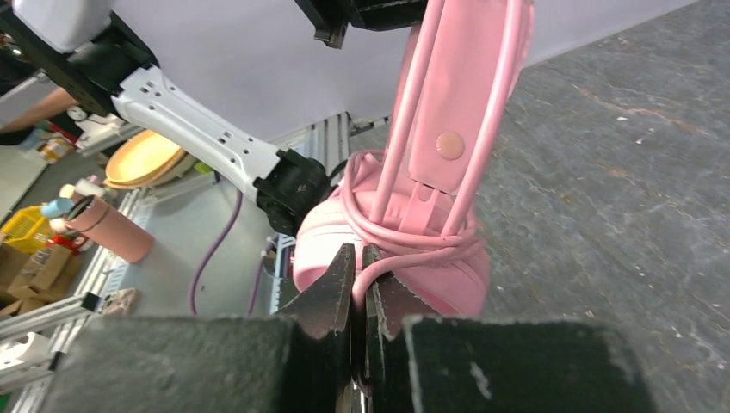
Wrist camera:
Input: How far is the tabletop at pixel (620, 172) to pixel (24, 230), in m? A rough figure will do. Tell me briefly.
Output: Pixel (24, 230) lies at a distance from the tabletop at pixel (620, 172) of about 3.24 metres.
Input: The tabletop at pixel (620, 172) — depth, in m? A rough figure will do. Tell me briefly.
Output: The range from the camera to the tabletop at pixel (620, 172) is 0.44 metres.
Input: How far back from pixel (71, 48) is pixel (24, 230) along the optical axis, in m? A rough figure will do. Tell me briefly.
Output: Taking pixel (71, 48) as the reference, pixel (24, 230) is farther away by 2.06 metres.
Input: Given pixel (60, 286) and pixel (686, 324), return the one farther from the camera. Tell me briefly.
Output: For pixel (60, 286) versus pixel (686, 324), the deeper object is pixel (60, 286).
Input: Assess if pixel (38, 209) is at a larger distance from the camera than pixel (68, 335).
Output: Yes.
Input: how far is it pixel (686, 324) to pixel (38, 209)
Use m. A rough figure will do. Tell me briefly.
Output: A string stretched from pixel (686, 324) to pixel (38, 209) would measure 3.38 metres.
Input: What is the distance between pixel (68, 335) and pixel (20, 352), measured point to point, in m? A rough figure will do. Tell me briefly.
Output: Between pixel (68, 335) and pixel (20, 352), the distance is 0.07 metres.
